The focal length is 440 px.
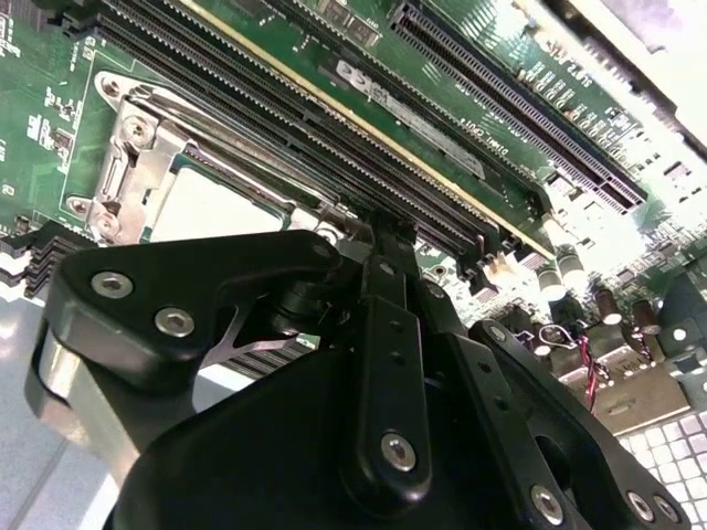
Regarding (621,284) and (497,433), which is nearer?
(497,433)

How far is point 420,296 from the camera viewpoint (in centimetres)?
12.5

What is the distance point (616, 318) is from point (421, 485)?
0.425ft

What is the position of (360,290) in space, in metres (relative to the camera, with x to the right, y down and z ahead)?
(0.002, 0.007, 0.112)

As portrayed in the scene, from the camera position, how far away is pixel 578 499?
0.268ft

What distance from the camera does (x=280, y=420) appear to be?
0.069 meters

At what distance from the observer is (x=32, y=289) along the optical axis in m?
0.178

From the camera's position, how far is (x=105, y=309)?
0.068 meters

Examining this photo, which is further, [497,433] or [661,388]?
[661,388]

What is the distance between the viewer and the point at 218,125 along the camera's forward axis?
0.135 meters

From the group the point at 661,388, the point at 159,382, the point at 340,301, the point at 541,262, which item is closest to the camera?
the point at 159,382

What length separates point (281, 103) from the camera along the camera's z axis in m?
0.126

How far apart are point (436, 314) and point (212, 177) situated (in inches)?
3.32

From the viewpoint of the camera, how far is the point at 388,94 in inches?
4.40

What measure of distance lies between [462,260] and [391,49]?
0.239 feet

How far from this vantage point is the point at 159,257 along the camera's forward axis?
0.085 meters

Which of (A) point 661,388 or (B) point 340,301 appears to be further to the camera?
(A) point 661,388

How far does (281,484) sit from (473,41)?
0.110 metres

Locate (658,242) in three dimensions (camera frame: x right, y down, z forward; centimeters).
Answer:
(10.4, -0.7, 14.6)

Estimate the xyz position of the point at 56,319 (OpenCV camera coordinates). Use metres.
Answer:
(-0.048, 0.009, 0.070)

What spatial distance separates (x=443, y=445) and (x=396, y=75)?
9.5cm

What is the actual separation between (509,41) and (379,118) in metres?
0.043

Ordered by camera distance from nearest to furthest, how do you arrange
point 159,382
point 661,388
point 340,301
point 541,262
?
point 159,382 → point 340,301 → point 541,262 → point 661,388
